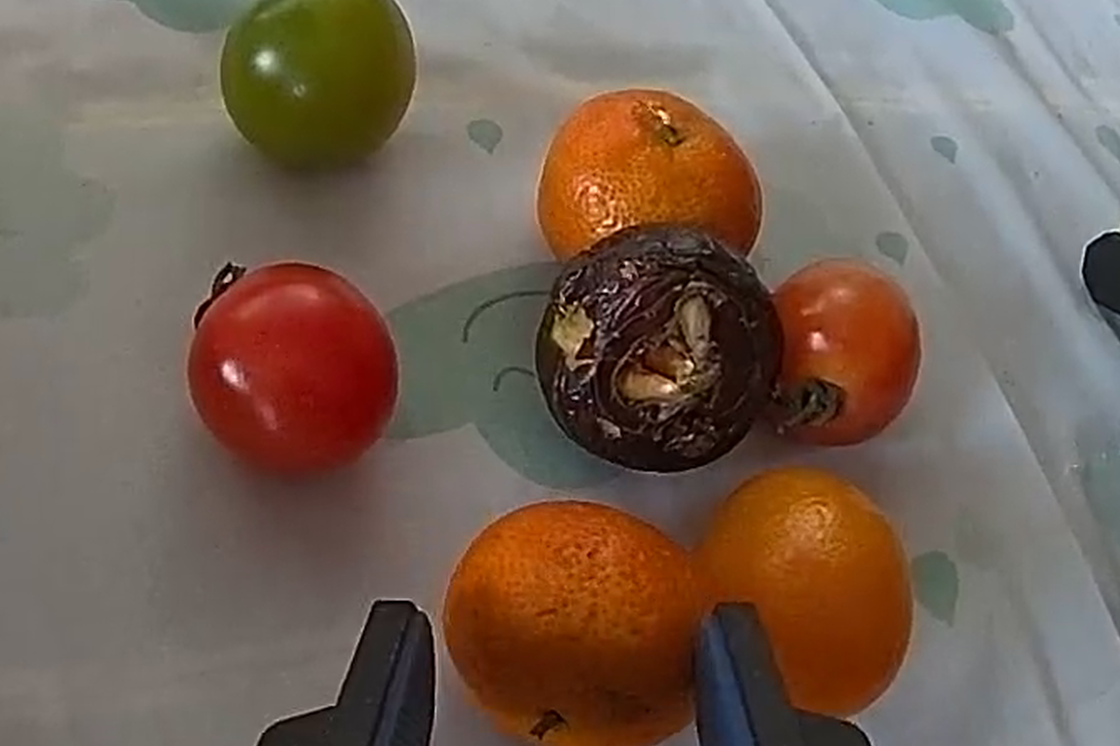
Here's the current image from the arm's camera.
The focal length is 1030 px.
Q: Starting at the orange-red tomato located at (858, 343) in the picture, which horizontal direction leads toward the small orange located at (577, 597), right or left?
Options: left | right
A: left
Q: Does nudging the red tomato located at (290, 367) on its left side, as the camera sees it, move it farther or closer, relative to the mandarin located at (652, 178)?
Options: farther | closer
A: closer
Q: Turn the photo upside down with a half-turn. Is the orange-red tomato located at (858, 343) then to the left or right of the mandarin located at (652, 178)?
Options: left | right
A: left
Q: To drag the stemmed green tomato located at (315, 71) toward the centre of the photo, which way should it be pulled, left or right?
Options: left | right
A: right
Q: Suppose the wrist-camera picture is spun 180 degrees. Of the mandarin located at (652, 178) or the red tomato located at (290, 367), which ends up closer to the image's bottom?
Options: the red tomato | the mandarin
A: the mandarin
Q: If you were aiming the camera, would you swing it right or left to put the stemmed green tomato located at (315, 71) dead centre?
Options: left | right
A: left
